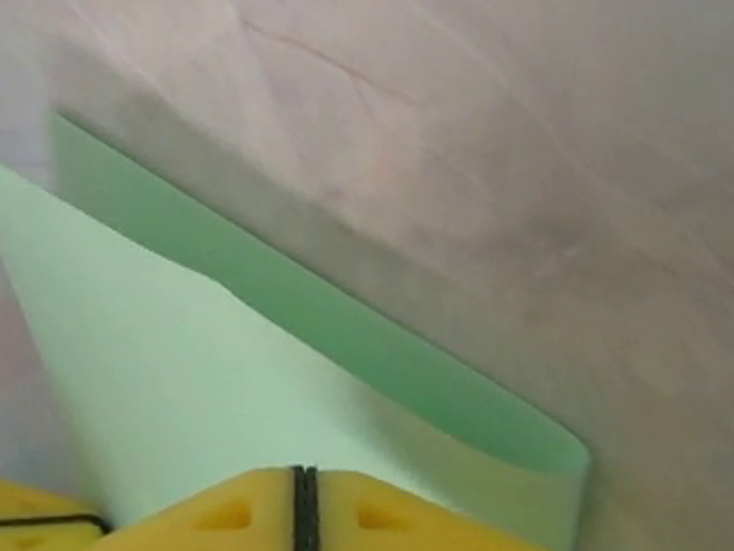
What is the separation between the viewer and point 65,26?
129 millimetres

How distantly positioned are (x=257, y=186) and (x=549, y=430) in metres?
0.045

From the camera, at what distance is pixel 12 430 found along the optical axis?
201mm

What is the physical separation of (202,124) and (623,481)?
0.065 m

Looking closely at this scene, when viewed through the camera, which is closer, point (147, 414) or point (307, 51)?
point (307, 51)

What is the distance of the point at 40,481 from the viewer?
0.199m

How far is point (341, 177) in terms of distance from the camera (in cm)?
10.0

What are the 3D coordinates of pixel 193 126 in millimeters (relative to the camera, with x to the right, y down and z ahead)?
(-23, -20, 116)

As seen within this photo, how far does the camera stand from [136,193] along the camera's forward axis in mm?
131

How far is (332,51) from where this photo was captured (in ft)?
0.310

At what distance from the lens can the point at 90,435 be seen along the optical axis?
17.2 centimetres

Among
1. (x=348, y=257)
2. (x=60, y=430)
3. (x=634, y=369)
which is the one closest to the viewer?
(x=634, y=369)

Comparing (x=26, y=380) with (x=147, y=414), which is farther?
(x=26, y=380)

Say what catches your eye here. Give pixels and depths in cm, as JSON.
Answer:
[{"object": "paper", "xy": [193, 362], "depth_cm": 13.5}]

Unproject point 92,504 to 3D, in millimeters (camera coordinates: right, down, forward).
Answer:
(-55, 45, 179)

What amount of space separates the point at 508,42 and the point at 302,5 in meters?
0.026

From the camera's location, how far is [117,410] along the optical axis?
0.159m

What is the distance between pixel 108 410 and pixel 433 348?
8.4 cm
